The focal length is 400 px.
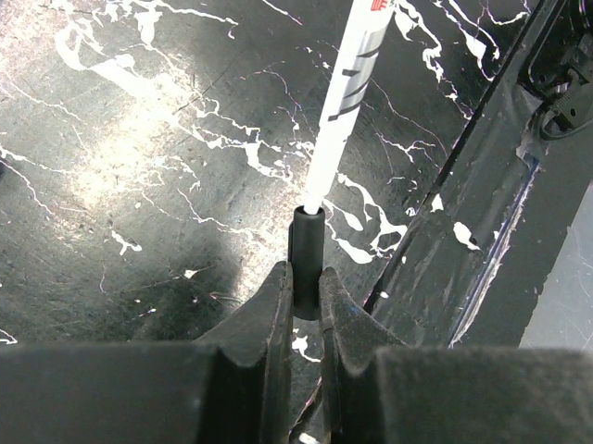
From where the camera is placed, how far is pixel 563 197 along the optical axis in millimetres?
307

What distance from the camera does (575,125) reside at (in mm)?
306

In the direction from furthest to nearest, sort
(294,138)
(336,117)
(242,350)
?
(294,138) > (336,117) > (242,350)

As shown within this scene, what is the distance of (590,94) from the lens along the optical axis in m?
0.313

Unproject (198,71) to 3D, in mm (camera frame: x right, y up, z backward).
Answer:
(-52, 80, -217)

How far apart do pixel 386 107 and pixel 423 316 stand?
13.9cm

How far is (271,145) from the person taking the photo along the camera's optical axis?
22.8 centimetres

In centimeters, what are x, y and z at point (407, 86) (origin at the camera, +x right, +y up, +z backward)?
(7.3, 9.0, -26.2)

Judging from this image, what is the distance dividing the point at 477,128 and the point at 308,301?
0.214 metres

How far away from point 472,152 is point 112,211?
0.234 meters

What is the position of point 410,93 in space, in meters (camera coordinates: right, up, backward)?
(0.075, 0.085, -0.263)

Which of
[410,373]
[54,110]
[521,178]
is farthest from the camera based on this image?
[521,178]

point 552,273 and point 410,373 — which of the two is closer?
point 410,373

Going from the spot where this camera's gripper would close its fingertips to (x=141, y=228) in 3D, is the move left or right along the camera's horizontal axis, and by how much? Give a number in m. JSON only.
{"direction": "left", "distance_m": 0.081}

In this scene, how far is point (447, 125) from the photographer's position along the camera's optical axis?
27.2cm

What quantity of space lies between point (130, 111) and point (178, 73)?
0.106 feet

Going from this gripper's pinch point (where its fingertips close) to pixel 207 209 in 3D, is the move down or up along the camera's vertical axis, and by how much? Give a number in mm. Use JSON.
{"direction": "up", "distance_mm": 26}

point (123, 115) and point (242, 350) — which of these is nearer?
point (242, 350)

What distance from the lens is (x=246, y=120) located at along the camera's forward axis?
0.734ft

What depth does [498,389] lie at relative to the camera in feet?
0.100

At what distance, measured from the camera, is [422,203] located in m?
0.261

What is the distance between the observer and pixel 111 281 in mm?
197

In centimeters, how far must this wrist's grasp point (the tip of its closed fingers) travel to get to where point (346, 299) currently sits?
4.3

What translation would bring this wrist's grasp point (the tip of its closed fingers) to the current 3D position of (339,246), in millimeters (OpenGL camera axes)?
(22, 5, -90)

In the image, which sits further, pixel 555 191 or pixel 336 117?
pixel 555 191

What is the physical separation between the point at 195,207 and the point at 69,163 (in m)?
0.062

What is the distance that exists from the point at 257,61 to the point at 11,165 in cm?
13.3
